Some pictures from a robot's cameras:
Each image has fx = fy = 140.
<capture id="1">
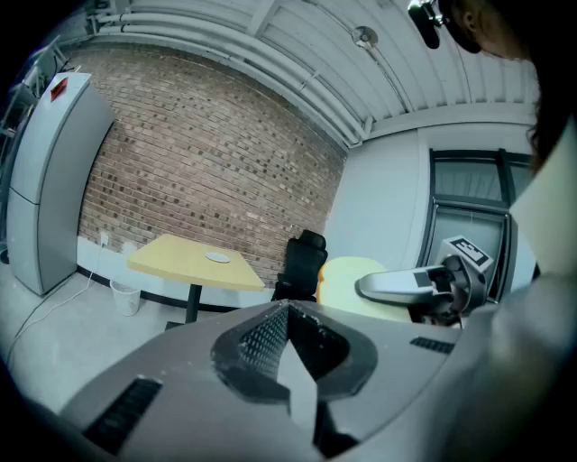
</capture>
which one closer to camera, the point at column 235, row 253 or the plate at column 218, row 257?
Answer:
the plate at column 218, row 257
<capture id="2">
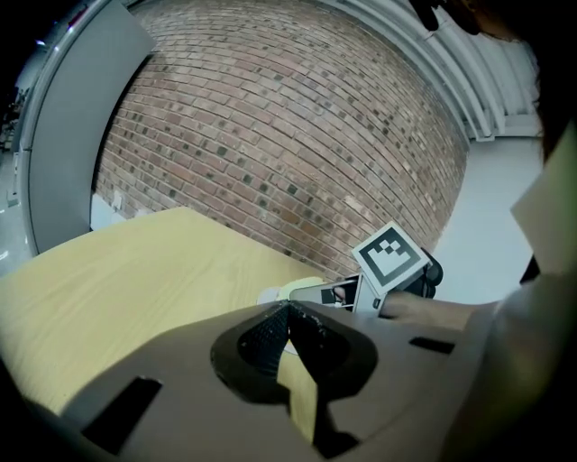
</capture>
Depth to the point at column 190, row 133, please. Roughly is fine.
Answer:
about 0.5 m
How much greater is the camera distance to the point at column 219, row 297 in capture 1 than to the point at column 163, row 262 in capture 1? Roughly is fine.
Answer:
about 0.9 m
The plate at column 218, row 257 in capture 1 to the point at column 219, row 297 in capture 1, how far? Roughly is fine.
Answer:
about 0.8 m
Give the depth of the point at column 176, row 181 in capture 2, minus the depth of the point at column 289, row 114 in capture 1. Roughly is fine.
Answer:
-0.9 m
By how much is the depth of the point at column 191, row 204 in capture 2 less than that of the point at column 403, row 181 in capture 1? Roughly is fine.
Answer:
0.7 m
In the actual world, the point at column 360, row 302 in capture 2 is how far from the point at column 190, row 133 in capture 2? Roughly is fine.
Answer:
about 0.9 m
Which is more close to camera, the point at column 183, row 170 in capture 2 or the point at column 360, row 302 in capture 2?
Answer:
the point at column 360, row 302 in capture 2
